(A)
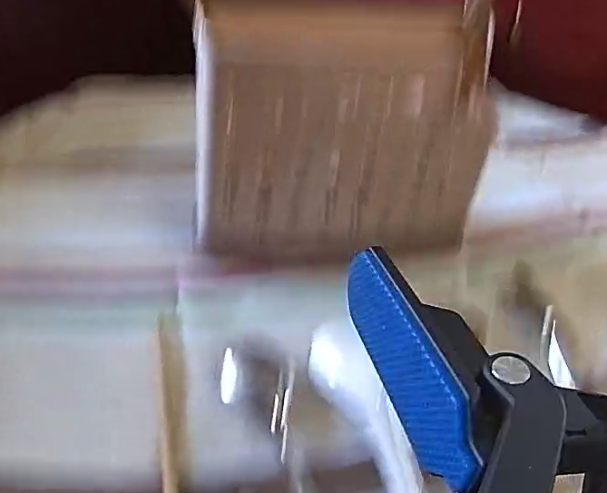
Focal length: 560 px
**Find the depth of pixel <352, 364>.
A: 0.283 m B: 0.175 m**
A: 0.283 m

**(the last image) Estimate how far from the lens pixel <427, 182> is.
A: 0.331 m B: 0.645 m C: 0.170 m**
A: 0.331 m

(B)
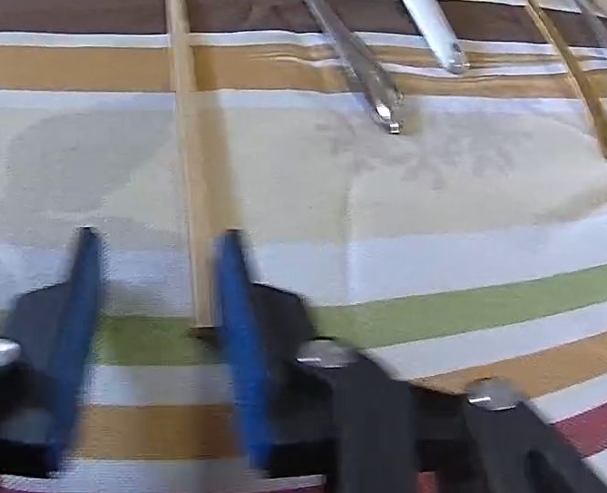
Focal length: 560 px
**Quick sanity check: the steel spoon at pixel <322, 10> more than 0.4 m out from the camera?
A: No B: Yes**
A: No

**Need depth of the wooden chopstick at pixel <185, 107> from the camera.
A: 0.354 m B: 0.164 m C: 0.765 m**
B: 0.164 m

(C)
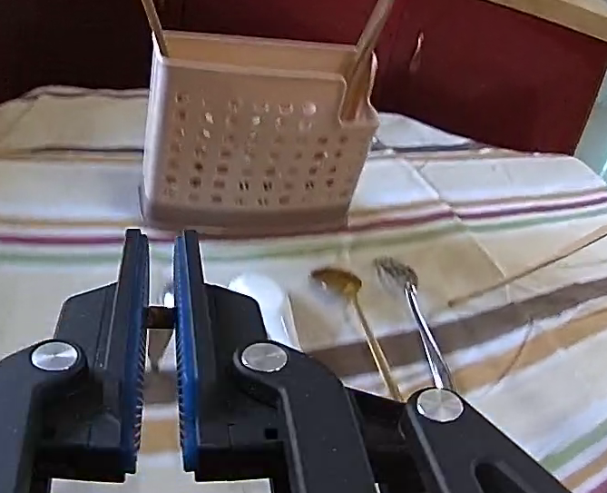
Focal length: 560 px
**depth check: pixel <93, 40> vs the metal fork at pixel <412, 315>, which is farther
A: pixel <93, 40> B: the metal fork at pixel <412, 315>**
A: pixel <93, 40>

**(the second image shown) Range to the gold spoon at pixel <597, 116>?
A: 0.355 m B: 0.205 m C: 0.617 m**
B: 0.205 m

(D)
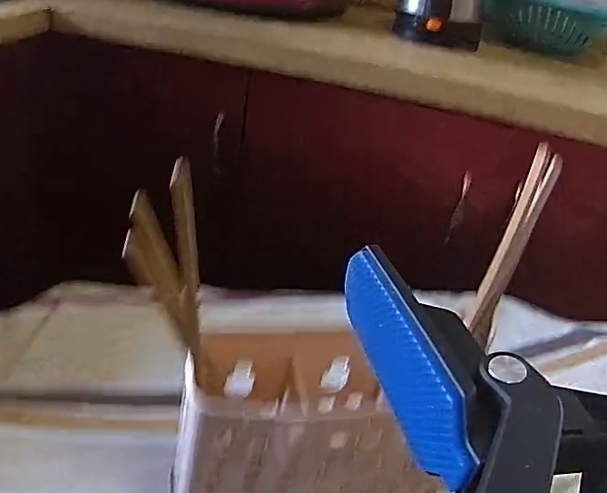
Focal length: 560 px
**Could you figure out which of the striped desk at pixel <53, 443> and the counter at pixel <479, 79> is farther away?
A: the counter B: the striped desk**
A: the counter

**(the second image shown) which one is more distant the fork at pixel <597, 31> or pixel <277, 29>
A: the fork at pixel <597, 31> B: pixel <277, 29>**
A: the fork at pixel <597, 31>

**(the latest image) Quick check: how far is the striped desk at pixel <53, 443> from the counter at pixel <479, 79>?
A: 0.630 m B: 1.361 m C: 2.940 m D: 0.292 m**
A: 0.630 m

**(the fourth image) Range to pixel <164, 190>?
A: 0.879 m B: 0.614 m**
A: 0.879 m

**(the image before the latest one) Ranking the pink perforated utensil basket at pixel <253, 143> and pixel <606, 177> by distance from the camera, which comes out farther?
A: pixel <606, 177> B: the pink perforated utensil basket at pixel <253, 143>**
A: pixel <606, 177>

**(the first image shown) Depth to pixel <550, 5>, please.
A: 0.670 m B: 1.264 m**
A: 0.670 m

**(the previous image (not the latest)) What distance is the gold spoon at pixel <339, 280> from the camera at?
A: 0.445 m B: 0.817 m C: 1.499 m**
A: 0.445 m

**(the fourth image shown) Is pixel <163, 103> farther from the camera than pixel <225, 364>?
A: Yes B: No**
A: Yes

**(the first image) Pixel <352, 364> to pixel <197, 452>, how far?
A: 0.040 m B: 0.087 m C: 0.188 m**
B: 0.087 m

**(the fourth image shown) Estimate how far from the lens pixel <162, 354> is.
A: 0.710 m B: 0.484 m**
B: 0.484 m

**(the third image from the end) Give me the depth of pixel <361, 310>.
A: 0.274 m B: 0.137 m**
B: 0.137 m

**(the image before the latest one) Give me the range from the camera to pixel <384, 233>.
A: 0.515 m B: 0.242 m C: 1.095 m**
A: 0.515 m

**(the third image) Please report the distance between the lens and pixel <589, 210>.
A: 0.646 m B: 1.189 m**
A: 0.646 m

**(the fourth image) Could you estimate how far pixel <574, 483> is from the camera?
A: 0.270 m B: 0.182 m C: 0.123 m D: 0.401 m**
D: 0.401 m

